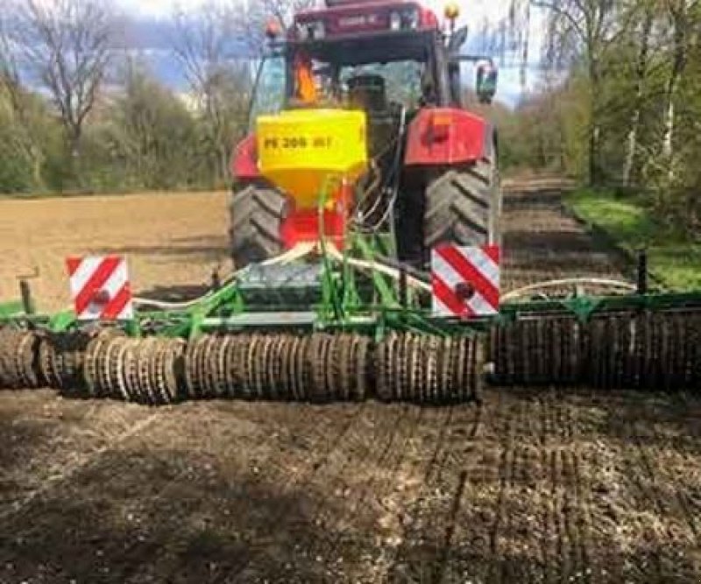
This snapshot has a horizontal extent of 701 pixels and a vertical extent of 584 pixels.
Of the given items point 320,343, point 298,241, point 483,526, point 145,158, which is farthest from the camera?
point 145,158

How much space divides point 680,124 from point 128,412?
13.5 metres

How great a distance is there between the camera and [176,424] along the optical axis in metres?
5.29

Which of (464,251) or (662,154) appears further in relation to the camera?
(662,154)

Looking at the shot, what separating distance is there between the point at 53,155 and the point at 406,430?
170 ft

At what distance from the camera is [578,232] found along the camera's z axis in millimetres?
15359

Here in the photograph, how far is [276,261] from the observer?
251 inches

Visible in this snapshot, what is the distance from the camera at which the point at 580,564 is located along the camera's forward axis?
342cm

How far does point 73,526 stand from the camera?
3926 millimetres

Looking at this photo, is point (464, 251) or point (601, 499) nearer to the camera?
point (601, 499)

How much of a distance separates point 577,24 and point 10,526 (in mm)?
24994

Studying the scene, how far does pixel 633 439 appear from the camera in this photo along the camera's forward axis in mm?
4707

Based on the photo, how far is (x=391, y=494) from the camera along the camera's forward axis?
13.6ft

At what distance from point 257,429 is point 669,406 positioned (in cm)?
217

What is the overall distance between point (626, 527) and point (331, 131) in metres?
3.18

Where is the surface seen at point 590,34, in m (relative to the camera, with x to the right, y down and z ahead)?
(6.50, -6.99, 26.84)

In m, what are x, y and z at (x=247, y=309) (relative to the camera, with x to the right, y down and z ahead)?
(-0.66, 0.11, 6.30)

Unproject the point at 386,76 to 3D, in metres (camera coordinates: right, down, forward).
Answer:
(0.28, -1.64, 7.55)

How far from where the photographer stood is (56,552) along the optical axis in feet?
12.1

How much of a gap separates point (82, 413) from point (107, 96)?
5576 centimetres

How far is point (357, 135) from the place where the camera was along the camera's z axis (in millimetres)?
6285

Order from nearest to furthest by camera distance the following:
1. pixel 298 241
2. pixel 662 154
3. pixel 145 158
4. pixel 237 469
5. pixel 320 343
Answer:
pixel 237 469, pixel 320 343, pixel 298 241, pixel 662 154, pixel 145 158

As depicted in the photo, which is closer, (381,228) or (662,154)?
(381,228)
